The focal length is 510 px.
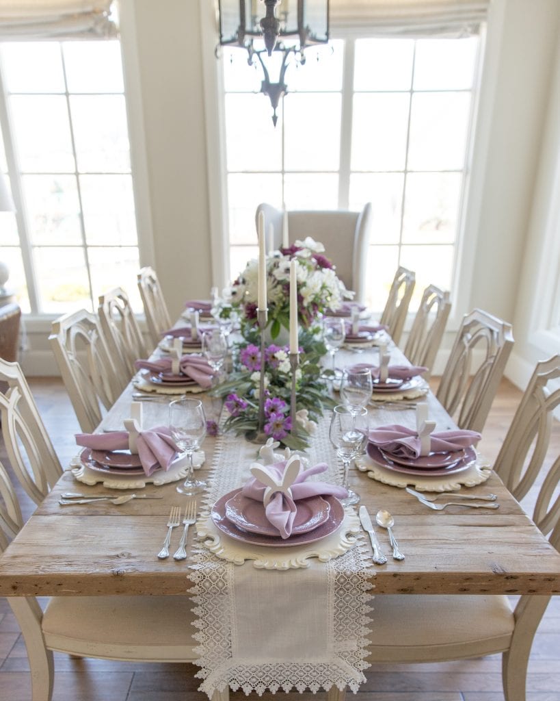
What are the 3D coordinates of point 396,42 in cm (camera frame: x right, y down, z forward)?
(72, -190, 315)

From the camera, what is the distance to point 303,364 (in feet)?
4.75

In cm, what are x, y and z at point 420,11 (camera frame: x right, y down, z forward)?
(82, -198, 298)

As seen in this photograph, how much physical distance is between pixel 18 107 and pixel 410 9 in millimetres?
2506

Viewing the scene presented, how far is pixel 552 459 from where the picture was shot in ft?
8.16

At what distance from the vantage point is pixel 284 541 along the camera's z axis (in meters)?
0.89

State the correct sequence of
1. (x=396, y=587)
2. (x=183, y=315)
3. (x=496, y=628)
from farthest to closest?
(x=183, y=315), (x=496, y=628), (x=396, y=587)

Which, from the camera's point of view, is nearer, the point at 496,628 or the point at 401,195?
the point at 496,628

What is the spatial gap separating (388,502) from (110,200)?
3039 millimetres

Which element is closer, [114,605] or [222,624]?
[222,624]

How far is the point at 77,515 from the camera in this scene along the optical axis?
3.27 feet

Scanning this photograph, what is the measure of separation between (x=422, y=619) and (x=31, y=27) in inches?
142

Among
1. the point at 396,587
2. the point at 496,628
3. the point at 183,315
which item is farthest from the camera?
the point at 183,315

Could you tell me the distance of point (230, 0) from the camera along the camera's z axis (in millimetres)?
1715

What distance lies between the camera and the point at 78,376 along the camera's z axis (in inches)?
62.9

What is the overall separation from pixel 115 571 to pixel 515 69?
11.4ft

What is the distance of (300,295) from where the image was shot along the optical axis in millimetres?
1411

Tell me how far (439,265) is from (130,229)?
2144mm

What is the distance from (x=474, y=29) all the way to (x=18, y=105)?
2.86 meters

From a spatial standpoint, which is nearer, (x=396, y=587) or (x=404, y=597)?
(x=396, y=587)

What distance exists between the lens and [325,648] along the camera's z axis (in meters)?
0.89

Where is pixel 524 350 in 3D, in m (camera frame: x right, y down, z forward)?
(1.62, 0.00, 3.37)

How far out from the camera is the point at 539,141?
3197 mm
